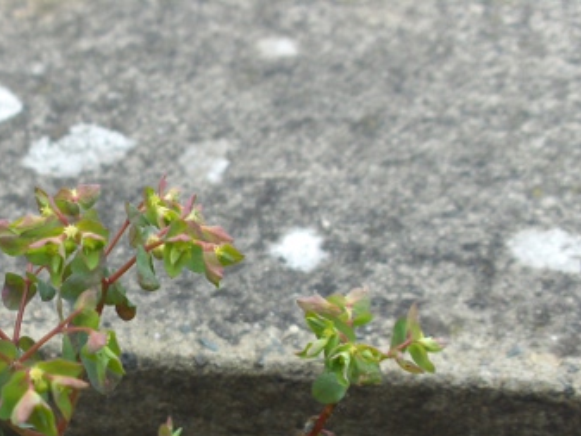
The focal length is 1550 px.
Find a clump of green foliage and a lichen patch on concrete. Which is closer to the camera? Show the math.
Clump of green foliage: pixel (73, 367), depth ≈ 32.4 cm
Lichen patch on concrete: pixel (78, 152), depth ≈ 46.0 cm
Depths: 32.4 < 46.0
Closer to the camera: clump of green foliage
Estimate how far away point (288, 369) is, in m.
0.389
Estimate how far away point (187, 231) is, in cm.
33.5
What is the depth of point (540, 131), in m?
0.445
